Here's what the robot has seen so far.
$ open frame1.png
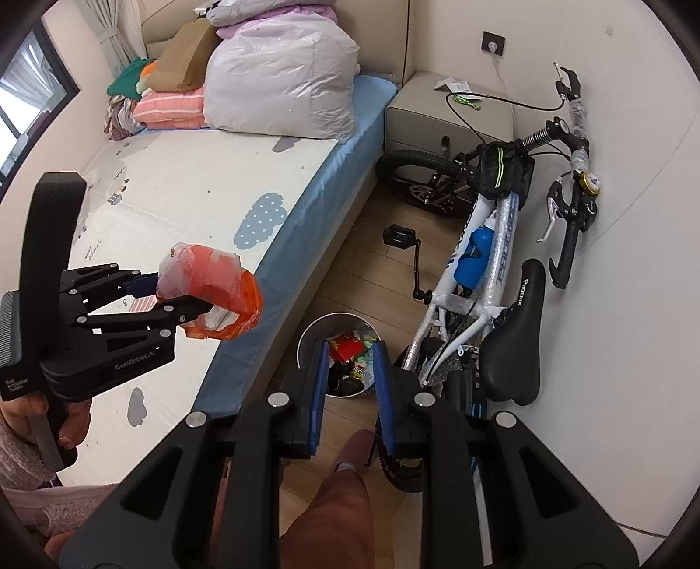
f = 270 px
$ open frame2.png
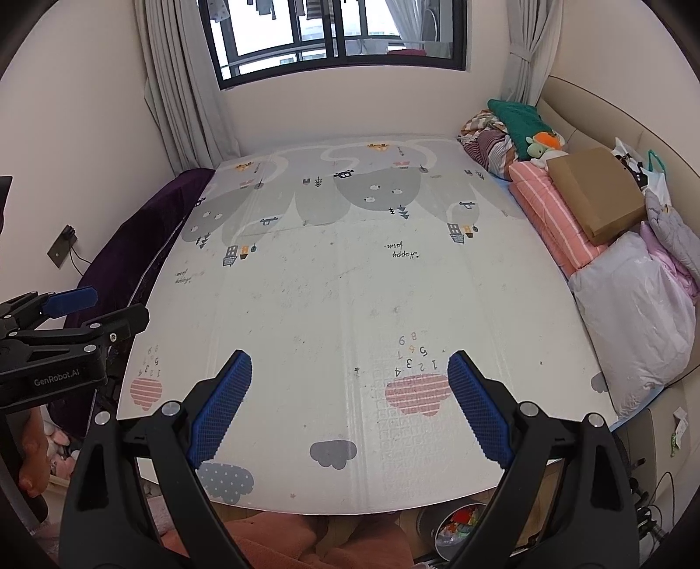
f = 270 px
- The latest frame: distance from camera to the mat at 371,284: 80.4 centimetres
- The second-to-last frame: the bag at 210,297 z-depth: 17.1 centimetres
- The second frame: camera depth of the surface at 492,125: 113.9 centimetres
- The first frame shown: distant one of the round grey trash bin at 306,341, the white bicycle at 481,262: The round grey trash bin
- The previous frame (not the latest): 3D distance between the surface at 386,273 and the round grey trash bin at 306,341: 45.5 centimetres
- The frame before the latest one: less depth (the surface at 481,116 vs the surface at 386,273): The surface at 481,116
